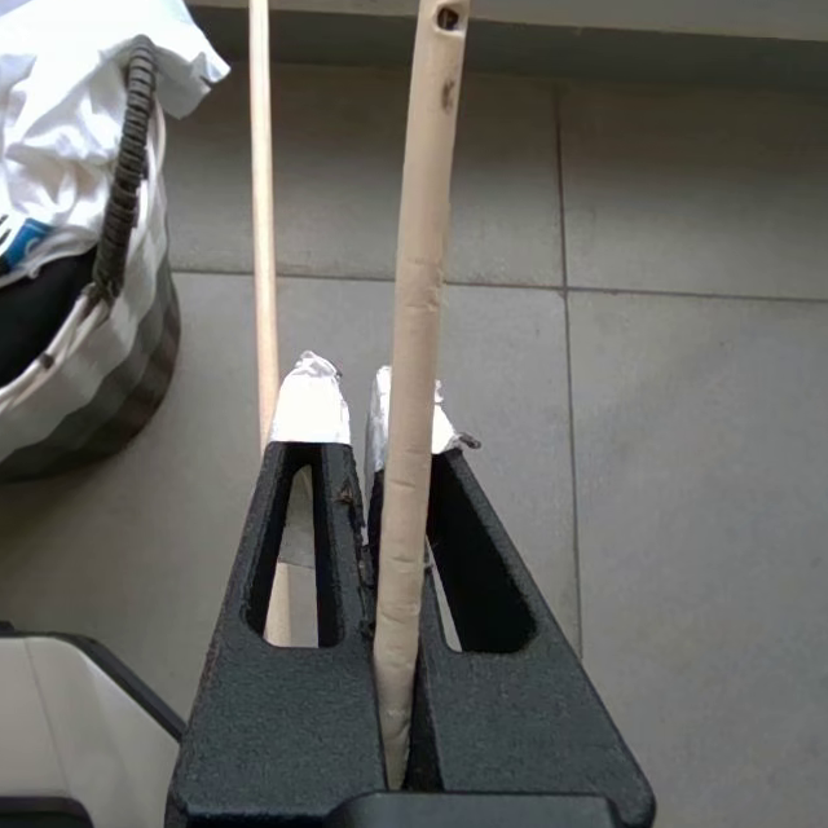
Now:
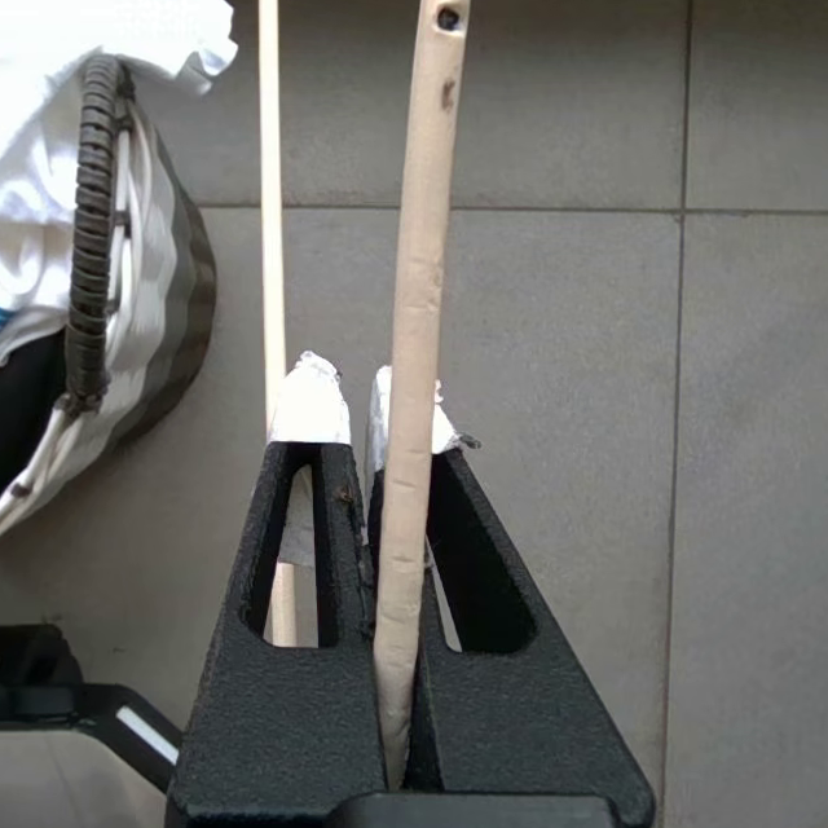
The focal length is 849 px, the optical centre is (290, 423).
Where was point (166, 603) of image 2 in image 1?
[118, 620]
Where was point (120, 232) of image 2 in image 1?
[145, 179]
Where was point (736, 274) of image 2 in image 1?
[611, 338]
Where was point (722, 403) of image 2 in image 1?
[609, 441]
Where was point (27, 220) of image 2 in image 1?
[71, 156]
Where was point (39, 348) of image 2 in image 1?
[66, 265]
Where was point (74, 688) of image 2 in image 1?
[44, 632]
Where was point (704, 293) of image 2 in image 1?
[587, 352]
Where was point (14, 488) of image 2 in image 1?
[41, 357]
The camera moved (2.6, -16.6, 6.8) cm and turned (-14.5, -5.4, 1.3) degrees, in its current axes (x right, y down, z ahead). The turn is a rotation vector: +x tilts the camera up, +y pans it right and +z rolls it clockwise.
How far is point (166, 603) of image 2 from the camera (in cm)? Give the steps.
In image 1: (118, 620)
Lens distortion: small
With the camera's turn undone = (118, 620) rotated by (14.5, 5.4, -1.3) degrees = (206, 403)
Shift in y = 403 - 603 = -200 px
Pixels from centre = 403 - 423 = -20 px
Depth = (focal length * move down - pixels from centre * move ahead) / shift = (849 * (-16.6) - (-20) * 6.8) / (-200) = (-14093.4 - (-136)) / (-200) = -13957.4 / (-200) = 69.8 cm
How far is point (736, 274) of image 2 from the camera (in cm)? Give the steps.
In image 1: (611, 338)
Lens distortion: small
With the camera's turn undone = (611, 338) rotated by (14.5, 5.4, -1.3) degrees = (726, 92)
Shift in y = 92 - 274 = -182 px
Pixels from centre = 92 - 423 = -331 px
Depth = (focal length * move down - pixels from centre * move ahead) / shift = (849 * (-16.6) - (-331) * 6.8) / (-182) = (-14093.4 - (-2250.8)) / (-182) = -11842.6 / (-182) = 65.1 cm
